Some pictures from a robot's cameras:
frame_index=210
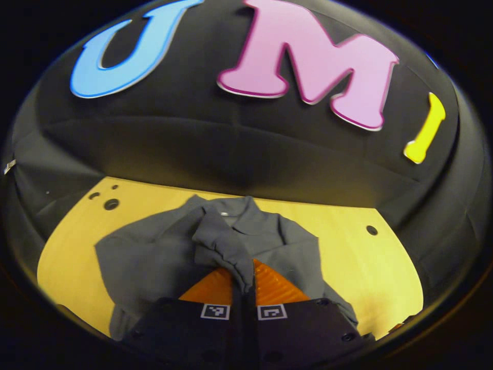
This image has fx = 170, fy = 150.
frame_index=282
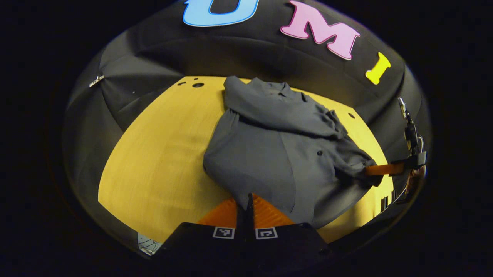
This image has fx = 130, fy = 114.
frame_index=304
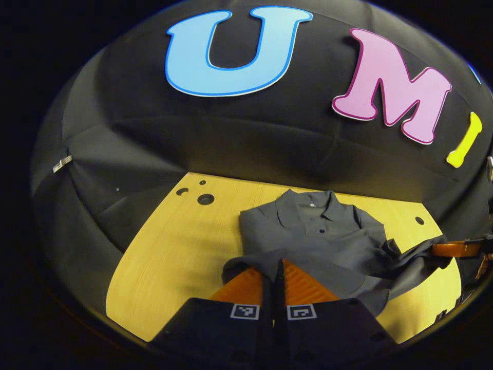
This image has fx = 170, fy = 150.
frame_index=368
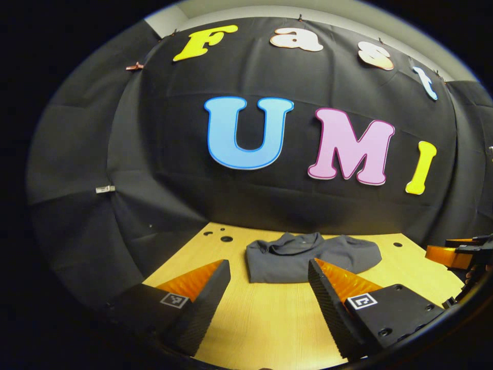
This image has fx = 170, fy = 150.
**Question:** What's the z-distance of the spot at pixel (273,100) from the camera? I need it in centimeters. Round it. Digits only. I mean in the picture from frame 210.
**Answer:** 26

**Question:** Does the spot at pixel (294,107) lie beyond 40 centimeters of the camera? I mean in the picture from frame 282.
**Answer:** No.

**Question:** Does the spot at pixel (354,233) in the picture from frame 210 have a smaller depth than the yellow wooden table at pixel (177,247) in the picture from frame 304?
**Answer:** No.

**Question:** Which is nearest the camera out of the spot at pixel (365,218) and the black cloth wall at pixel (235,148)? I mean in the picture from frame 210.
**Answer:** black cloth wall at pixel (235,148)

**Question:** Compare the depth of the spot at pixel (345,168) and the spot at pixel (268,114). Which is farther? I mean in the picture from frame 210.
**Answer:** spot at pixel (345,168)

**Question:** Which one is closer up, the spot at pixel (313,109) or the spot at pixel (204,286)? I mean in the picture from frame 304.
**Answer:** spot at pixel (204,286)

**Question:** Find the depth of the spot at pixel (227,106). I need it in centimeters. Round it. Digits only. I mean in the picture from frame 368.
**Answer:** 56

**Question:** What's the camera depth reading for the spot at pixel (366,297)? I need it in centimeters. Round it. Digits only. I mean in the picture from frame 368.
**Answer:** 5

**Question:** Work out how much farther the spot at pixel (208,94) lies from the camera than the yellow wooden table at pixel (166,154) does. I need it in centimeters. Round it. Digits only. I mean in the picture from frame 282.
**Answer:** 19

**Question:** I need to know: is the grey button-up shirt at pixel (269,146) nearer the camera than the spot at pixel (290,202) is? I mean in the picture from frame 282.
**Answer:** No.

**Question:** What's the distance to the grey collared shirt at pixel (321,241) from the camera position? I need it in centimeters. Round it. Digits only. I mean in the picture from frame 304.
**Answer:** 36

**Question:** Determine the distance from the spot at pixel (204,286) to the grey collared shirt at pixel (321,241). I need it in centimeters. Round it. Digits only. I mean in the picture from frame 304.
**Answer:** 30

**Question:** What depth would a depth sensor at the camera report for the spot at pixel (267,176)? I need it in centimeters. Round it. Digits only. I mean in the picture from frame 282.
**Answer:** 22

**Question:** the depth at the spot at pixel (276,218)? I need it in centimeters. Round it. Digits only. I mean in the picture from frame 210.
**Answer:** 44

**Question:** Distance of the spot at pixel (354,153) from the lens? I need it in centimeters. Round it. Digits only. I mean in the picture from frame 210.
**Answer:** 34

